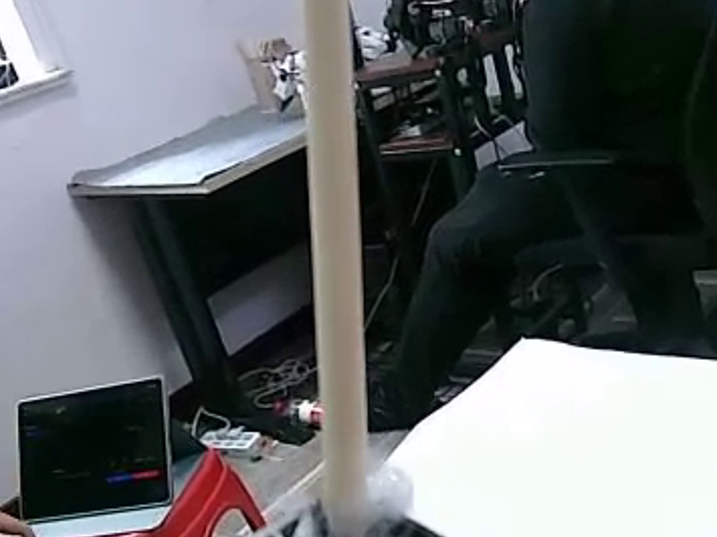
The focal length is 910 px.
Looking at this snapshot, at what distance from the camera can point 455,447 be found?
71.0 cm

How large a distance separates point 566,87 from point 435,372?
0.831 m

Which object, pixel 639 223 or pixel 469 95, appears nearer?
pixel 639 223

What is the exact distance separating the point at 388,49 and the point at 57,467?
1.344m

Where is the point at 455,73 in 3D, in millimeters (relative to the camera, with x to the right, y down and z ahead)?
(229, -456, 2197)

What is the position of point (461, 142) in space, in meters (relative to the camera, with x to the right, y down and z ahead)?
(0.256, -0.311, 2.292)

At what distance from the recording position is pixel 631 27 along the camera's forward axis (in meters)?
1.647

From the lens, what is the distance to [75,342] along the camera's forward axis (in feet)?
8.430

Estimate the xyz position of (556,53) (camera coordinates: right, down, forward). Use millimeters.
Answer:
(369, -398, 1739)

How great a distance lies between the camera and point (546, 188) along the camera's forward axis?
77.58 inches

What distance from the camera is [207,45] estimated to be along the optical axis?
9.444 ft

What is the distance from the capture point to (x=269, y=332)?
9.453 feet

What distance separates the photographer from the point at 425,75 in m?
2.135

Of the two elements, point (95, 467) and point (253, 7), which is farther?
point (253, 7)

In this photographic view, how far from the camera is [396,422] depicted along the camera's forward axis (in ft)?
7.860

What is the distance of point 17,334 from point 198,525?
3.975 ft

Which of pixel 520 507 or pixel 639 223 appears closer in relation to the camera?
pixel 520 507

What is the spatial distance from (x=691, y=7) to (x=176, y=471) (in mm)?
1188

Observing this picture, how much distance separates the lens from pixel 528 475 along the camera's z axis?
64.4 centimetres

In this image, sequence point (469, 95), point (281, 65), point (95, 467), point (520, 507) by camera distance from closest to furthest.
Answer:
point (520, 507)
point (95, 467)
point (469, 95)
point (281, 65)

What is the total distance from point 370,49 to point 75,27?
83.2 centimetres

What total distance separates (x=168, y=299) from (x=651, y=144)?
4.873ft

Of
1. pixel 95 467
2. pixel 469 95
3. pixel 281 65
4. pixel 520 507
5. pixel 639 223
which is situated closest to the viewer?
pixel 520 507
